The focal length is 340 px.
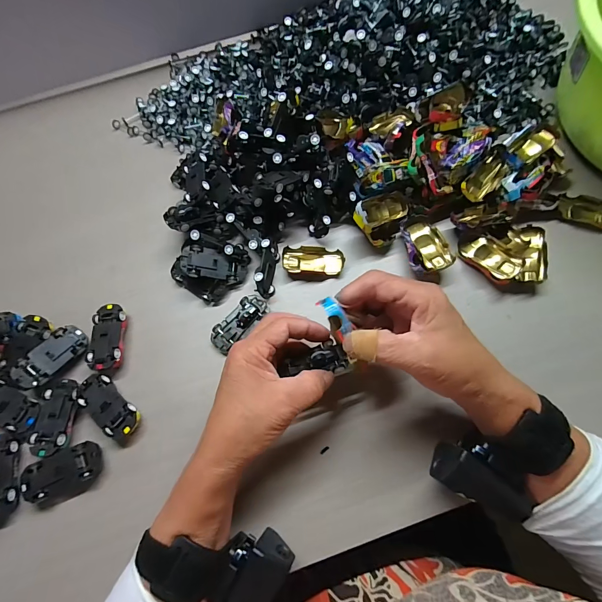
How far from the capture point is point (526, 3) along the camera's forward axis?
1.817ft

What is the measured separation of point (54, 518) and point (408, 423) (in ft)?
1.037

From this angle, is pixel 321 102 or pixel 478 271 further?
pixel 321 102

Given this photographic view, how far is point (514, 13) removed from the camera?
451 mm

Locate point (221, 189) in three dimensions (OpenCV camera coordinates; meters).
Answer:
(-0.086, -0.121, 0.365)

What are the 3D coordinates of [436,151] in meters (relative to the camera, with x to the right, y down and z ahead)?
(0.144, -0.159, 0.360)

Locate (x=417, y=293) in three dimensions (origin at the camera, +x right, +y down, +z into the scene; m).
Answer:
(0.080, -0.006, 0.233)

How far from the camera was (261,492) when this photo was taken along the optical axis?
0.283m

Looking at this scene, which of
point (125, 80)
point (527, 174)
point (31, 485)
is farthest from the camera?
point (125, 80)

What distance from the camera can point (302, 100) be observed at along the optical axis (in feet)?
1.346

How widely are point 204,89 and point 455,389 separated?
1.476 feet

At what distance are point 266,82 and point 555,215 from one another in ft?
1.219

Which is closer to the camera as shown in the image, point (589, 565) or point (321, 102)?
point (589, 565)

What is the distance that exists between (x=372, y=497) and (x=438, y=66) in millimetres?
477

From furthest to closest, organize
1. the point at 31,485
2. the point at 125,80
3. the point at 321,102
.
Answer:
the point at 125,80, the point at 321,102, the point at 31,485

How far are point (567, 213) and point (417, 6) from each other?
0.963 feet

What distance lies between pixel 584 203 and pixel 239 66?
45.0 cm

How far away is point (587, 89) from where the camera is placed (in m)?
0.353

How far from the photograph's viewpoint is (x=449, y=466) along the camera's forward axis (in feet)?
0.812

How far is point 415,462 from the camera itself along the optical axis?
0.283 meters

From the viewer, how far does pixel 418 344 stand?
0.222 metres

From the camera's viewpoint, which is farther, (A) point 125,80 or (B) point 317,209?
(A) point 125,80

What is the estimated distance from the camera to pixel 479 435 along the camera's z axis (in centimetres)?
27.1
